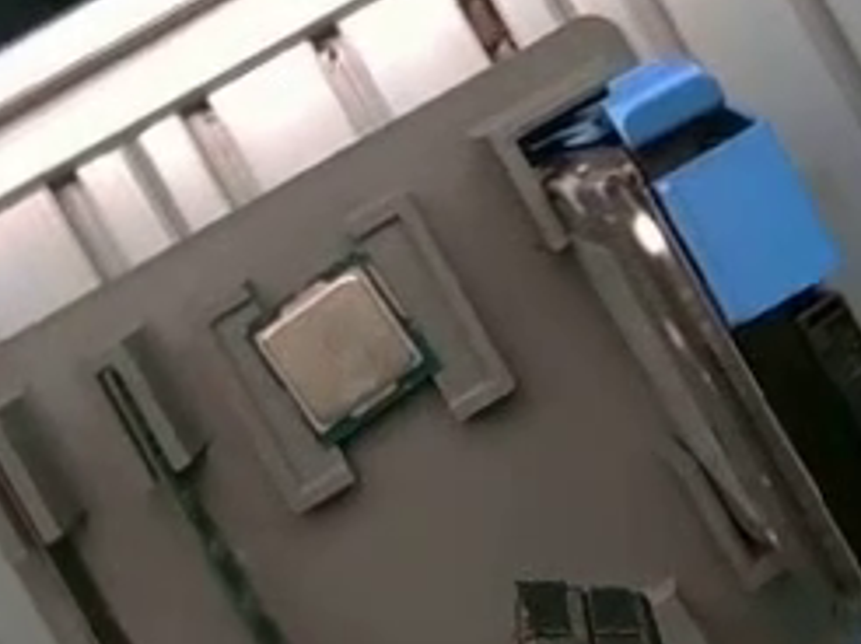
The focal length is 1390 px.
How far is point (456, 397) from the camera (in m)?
0.355
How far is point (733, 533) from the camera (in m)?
0.326
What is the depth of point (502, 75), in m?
0.366
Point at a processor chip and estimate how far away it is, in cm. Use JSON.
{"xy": [337, 344], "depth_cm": 35.1}
